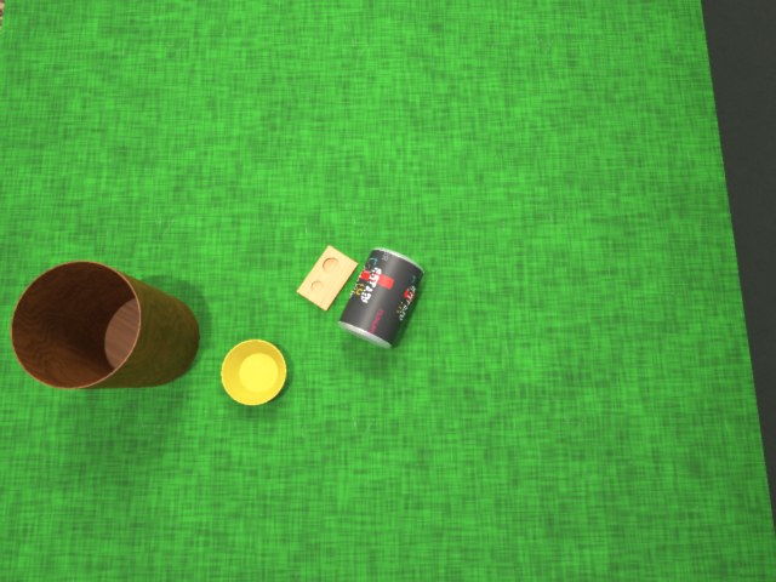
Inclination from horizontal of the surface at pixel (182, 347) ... 89 deg
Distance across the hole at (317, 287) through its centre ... 1.7 cm
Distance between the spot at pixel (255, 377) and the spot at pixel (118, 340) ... 18.9 cm
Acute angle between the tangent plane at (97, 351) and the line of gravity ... 1 deg
